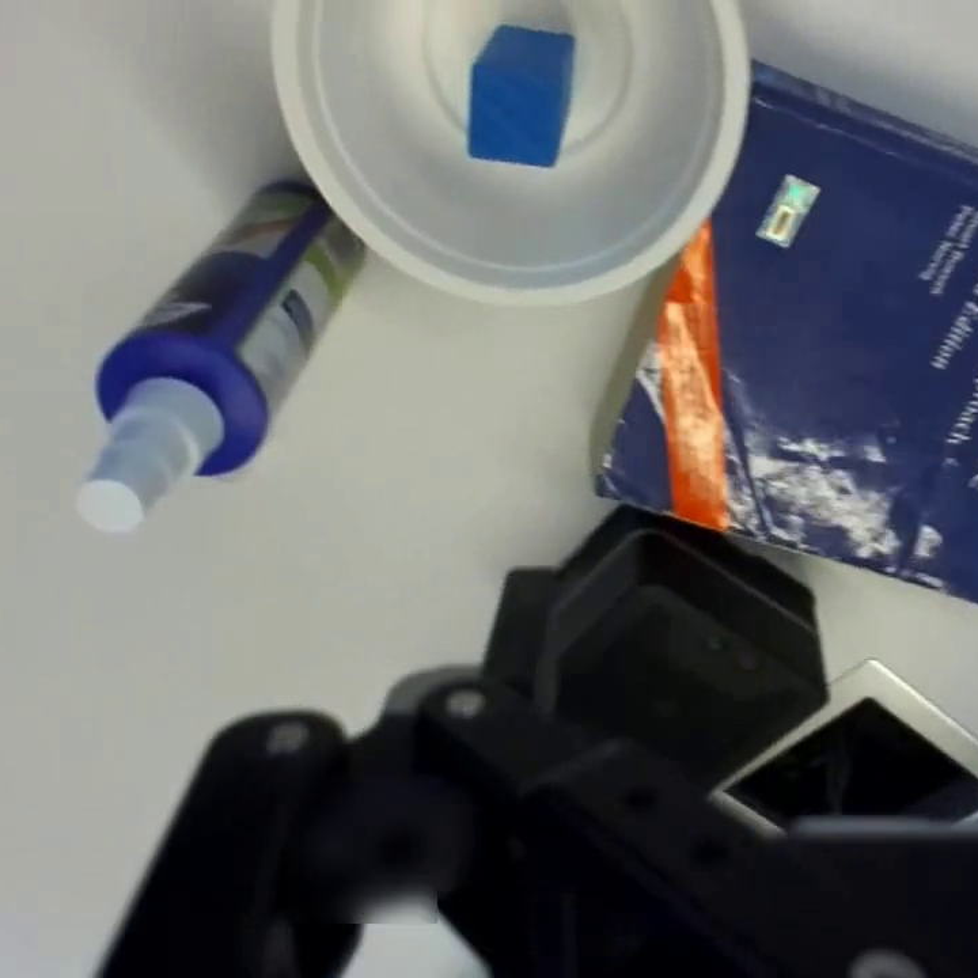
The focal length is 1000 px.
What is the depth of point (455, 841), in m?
0.11
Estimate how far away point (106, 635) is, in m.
0.56
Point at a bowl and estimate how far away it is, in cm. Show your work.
Location: (639, 150)
Endpoints: (298, 152), (736, 152)
Apparent size = 736 - 298 = 438 px
Real size ≈ 15.4 cm
Depth = focal length × real size / apparent size = 1000 × 15.4 / 438 = 35.2 cm
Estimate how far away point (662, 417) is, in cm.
42.3
